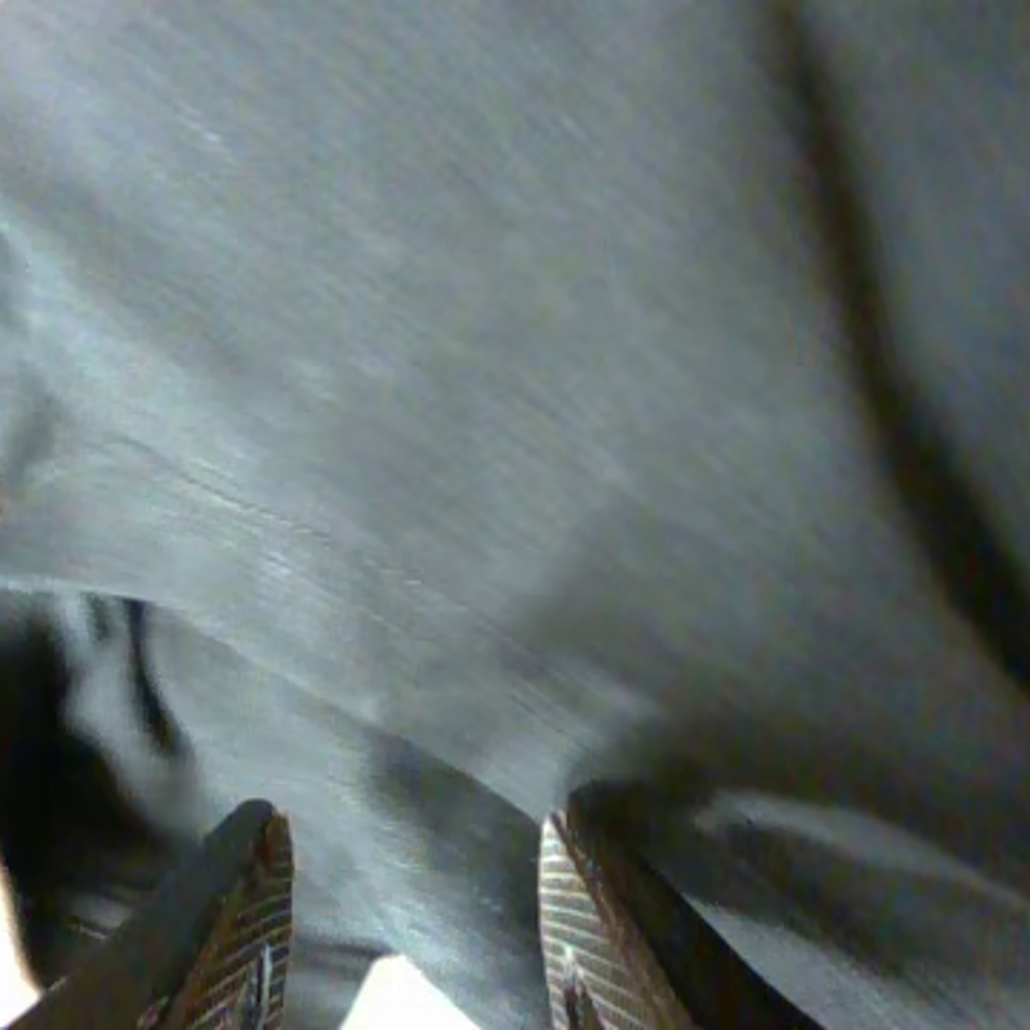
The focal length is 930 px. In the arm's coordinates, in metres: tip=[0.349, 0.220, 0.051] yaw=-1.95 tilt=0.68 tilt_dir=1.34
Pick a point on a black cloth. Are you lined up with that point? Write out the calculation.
Black cloth: at (587, 356)
Where the gripper would land if lowered vertically: (574, 688)
Error right in the image ≈ -0.009 m
Error up in the image ≈ 0.038 m
Image right, in the arm's axes = (cos(yaw), sin(yaw)) = (cos(-1.95), sin(-1.95)) = (-0.370, -0.929)
Image up, in the arm's axes = (-sin(yaw), cos(yaw)) = (0.929, -0.370)
Move = error right × image right + error up × image up = -0.009 × (-0.370, -0.929) + 0.038 × (0.929, -0.370) = (0.039, -0.006) m
Target = tip + move = (0.349, 0.220) + (0.039, -0.006) = (0.388, 0.214) m
Distance to move = √(0.039² + (-0.006)²) = 0.039 m
Lined up (within 0.02 m)? 0.039 ≥ 0.02, so no
